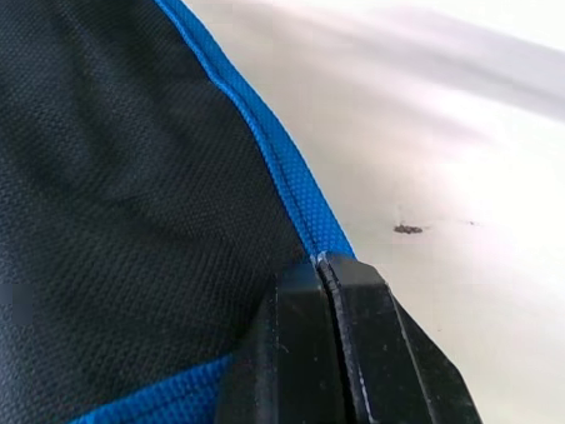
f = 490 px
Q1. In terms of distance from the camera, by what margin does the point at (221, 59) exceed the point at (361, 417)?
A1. Around 3.2 inches

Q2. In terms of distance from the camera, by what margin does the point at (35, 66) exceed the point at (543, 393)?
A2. Around 0.8 inches

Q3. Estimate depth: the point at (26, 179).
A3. Around 4.0 inches

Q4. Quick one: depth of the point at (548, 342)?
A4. Around 4.6 inches

